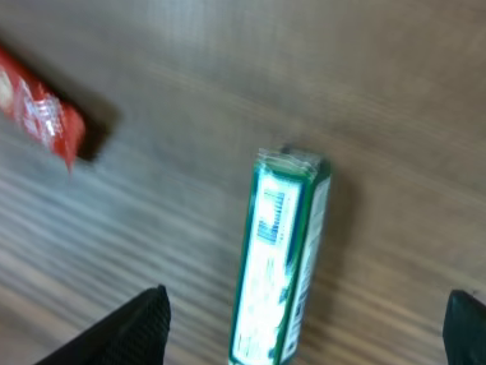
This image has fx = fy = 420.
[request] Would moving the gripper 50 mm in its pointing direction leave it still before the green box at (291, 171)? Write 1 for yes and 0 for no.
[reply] 1
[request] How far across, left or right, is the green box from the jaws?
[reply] 6 mm left.
